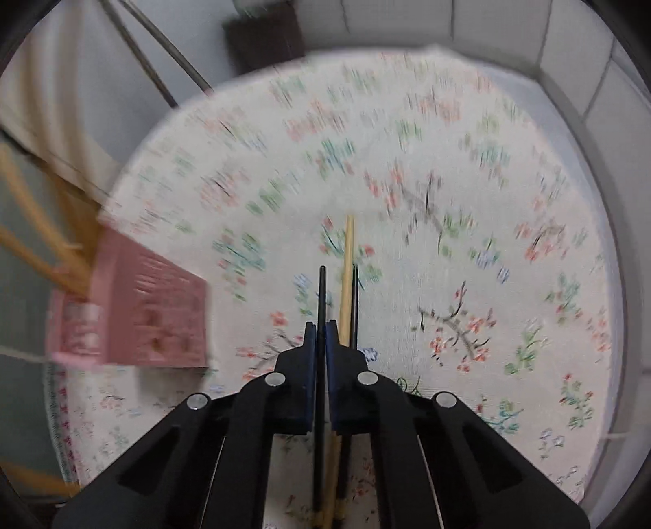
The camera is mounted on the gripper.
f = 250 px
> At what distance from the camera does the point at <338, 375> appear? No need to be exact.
Around 8 cm.
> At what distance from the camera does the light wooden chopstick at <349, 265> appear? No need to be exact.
Around 16 cm.
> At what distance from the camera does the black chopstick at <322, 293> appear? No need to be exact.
Around 15 cm.
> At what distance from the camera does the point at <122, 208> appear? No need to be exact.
Around 25 cm.
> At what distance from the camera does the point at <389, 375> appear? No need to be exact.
Around 14 cm.
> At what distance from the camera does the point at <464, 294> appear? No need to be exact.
Around 14 cm.
